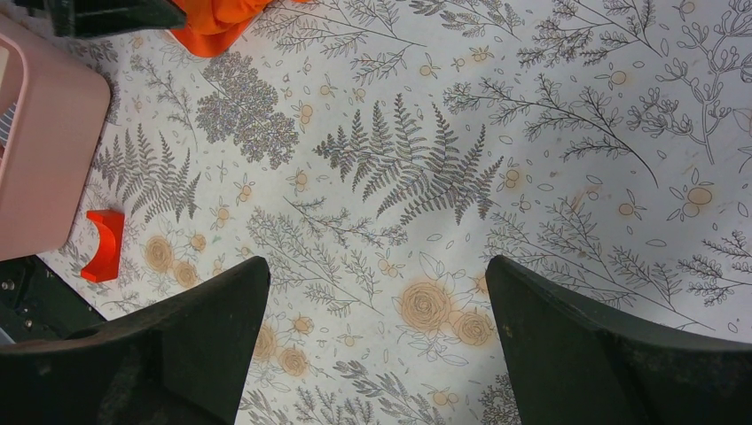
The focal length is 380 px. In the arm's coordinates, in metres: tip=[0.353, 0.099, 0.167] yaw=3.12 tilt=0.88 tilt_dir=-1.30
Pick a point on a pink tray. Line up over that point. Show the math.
Pink tray: pixel (64, 96)
Where the gripper would land: (448, 230)
Error right in the picture ≈ -0.361 m
Error up in the picture ≈ 0.127 m
Picture right, in the arm's axes = (cos(yaw), sin(yaw)) = (cos(3.12), sin(3.12)) = (-1.000, 0.022)
Picture up, in the arm's axes = (-sin(yaw), cos(yaw)) = (-0.022, -1.000)
Move = error right · picture right + error up · picture up = -0.361 · (-1.000, 0.022) + 0.127 · (-0.022, -1.000) = (0.358, -0.135) m
Target = tip + move = (0.353, 0.099) + (0.358, -0.135) = (0.711, -0.036) m
Distance to move = √(0.358² + (-0.135)²) = 0.383 m
Lined up to begin with (within 0.02 m)? 0.383 ≥ 0.02, so no
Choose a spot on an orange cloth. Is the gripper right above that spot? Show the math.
Orange cloth: pixel (217, 18)
Where the gripper would land: (448, 230)
Error right in the picture ≈ -0.194 m
Error up in the picture ≈ 0.184 m
Picture right, in the arm's axes = (cos(yaw), sin(yaw)) = (cos(3.12), sin(3.12)) = (-1.000, 0.022)
Picture up, in the arm's axes = (-sin(yaw), cos(yaw)) = (-0.022, -1.000)
Move = error right · picture right + error up · picture up = -0.194 · (-1.000, 0.022) + 0.184 · (-0.022, -1.000) = (0.190, -0.188) m
Target = tip + move = (0.353, 0.099) + (0.190, -0.188) = (0.543, -0.089) m
Distance to move = √(0.190² + (-0.188)²) = 0.267 m
Lined up (within 0.02 m)? 0.267 ≥ 0.02, so no
